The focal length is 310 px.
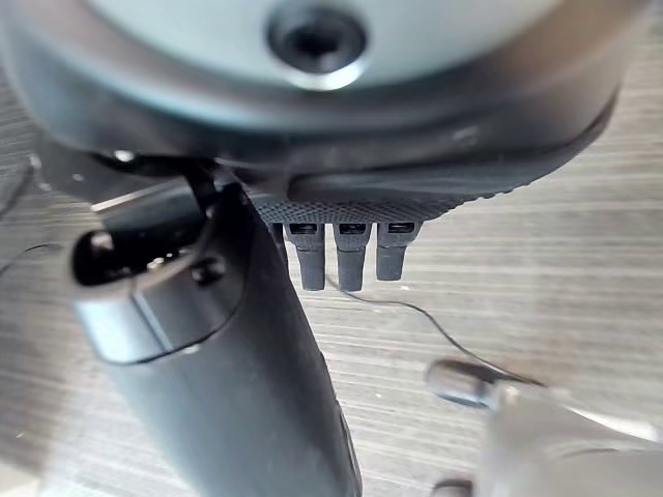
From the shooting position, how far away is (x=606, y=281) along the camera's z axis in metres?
0.535

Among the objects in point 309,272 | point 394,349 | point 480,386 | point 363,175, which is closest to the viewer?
point 363,175

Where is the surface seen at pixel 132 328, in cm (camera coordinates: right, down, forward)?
(-3.1, 1.1, 4.9)

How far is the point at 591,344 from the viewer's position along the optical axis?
1.749ft

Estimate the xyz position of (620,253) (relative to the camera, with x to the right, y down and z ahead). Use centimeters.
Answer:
(49.4, -1.0, 53.4)

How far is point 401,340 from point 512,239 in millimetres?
283

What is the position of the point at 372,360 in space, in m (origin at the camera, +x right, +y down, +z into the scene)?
(0.085, 0.210, 0.644)

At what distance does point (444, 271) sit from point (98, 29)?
2.080ft

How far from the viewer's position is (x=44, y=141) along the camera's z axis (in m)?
0.050

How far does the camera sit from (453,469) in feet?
1.927

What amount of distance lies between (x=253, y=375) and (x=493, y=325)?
0.614 meters

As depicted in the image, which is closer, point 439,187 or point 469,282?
point 439,187

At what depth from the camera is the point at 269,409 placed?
6.6 centimetres

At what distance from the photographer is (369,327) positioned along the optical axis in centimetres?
65.2

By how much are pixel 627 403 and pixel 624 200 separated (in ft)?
1.126

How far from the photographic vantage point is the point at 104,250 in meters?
0.055

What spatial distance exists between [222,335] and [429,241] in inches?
24.23

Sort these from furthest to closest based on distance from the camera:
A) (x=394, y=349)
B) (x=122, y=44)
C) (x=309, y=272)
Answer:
1. (x=394, y=349)
2. (x=309, y=272)
3. (x=122, y=44)

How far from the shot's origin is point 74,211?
0.939m

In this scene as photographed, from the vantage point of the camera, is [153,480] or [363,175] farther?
[153,480]

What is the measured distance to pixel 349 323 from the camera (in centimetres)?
66.5

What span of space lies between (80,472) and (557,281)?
1258 millimetres
